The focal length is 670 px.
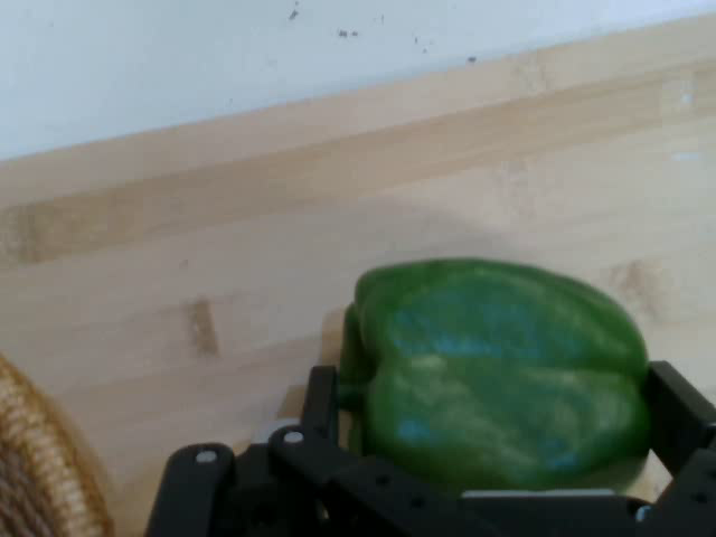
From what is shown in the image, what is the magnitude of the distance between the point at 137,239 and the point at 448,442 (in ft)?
0.462

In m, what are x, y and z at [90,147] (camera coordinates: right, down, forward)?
(-0.101, -0.046, 0.257)

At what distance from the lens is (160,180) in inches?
9.96

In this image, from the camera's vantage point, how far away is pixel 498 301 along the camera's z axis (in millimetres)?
173

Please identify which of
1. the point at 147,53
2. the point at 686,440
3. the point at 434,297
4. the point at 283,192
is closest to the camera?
the point at 686,440

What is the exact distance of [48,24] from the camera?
0.971ft

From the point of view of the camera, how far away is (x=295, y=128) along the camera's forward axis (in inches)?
10.32

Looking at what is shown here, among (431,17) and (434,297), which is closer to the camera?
(434,297)

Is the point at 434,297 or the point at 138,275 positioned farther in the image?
the point at 138,275

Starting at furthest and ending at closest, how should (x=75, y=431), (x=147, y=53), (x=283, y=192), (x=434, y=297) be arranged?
(x=147, y=53)
(x=283, y=192)
(x=75, y=431)
(x=434, y=297)

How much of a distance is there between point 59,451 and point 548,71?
8.70 inches

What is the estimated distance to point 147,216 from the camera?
24.8 centimetres

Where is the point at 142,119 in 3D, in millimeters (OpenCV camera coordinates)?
(-89, -62, 281)

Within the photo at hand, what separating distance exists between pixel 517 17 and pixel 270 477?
243 millimetres

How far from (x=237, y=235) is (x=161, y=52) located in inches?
4.00

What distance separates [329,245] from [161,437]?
86 mm

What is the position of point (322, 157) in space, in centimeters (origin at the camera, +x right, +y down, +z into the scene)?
(-1.4, -4.2, 25.8)

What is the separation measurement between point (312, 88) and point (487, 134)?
7.8 cm

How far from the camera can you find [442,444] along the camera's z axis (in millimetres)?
161

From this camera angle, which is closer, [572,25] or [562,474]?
[562,474]

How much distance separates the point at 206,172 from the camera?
0.255 metres

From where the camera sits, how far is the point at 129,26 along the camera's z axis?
0.972ft

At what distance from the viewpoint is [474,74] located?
271 mm
